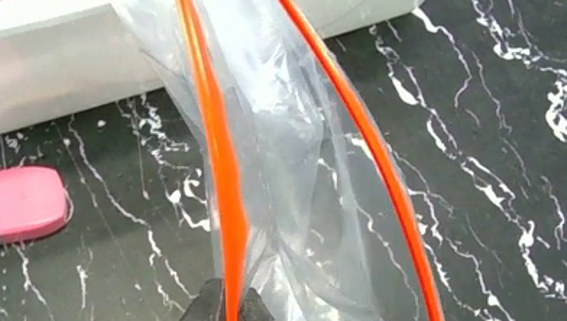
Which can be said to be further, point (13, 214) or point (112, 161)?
point (112, 161)

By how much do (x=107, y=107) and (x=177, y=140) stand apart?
0.054 m

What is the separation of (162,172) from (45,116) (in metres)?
0.084

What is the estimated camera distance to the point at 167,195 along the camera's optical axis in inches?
16.34

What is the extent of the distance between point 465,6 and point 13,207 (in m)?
0.389

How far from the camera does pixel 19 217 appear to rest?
0.367 meters

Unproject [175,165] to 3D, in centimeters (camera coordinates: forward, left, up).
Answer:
(42.6, 7.4, -0.4)

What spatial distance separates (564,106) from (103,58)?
360 millimetres

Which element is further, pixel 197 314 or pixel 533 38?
pixel 533 38

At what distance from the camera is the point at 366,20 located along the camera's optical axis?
0.492 m

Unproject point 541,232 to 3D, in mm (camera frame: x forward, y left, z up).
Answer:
(461, -185, -53)

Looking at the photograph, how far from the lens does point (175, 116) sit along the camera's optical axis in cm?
44.3

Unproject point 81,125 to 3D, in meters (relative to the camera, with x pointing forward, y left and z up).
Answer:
(0.425, 0.139, 0.024)

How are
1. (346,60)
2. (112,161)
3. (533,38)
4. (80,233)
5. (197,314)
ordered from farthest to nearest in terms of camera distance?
(533,38), (346,60), (112,161), (80,233), (197,314)

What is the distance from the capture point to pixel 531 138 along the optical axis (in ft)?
1.627

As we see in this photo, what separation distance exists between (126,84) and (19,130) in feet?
0.264

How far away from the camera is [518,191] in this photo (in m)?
0.472

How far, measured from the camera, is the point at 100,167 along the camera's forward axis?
1.360 ft

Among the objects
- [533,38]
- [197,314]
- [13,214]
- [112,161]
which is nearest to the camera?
[197,314]

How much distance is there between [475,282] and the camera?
1.421ft

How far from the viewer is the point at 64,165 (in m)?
0.410

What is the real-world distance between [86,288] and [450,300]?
0.240 m
